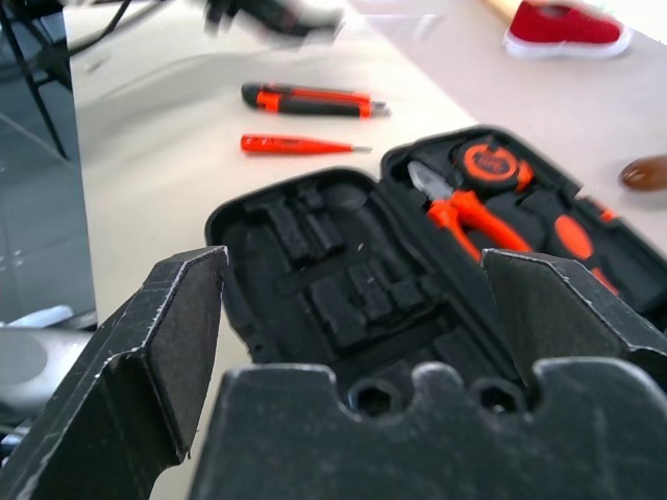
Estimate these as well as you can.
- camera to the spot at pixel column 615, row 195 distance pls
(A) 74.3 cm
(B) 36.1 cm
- (B)
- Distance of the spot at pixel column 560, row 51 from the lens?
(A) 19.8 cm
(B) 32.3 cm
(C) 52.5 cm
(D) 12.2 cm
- (C)
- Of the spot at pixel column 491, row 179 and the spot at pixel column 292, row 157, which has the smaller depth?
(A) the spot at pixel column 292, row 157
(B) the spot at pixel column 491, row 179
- (B)
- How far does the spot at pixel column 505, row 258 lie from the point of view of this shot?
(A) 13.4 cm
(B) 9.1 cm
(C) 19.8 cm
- (B)
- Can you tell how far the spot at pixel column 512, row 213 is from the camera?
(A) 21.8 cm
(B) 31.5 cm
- (B)
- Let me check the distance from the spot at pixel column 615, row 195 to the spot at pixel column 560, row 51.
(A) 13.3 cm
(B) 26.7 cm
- (B)
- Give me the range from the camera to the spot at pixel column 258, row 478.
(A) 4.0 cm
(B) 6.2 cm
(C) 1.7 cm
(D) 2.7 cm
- (A)
